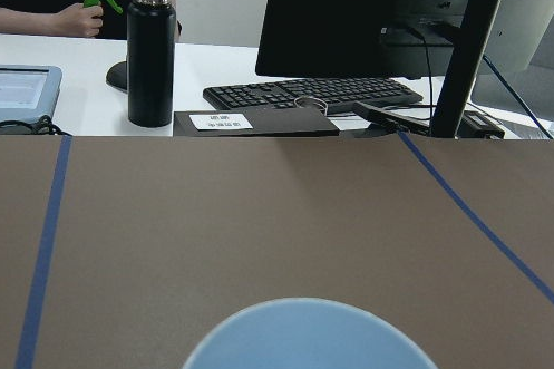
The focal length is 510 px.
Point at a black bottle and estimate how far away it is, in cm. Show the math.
Location: (151, 12)
Edge pixels: (127, 49), (174, 49)
Apparent size = 174 - 127 = 47 px
Actual size ≈ 6.9 cm
Depth = focal length × actual size / apparent size = 510 × 6.9 / 47 = 74.9 cm
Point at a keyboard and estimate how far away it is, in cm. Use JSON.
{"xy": [339, 93], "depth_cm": 100.3}
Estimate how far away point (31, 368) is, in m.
0.305
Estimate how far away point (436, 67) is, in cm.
78.6
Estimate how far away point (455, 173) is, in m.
0.591
